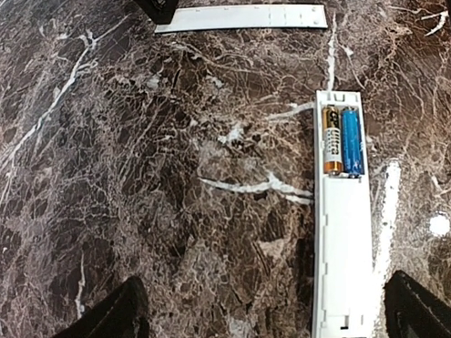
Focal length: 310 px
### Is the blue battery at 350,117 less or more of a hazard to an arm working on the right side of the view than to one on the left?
more

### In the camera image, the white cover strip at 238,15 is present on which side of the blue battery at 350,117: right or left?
left

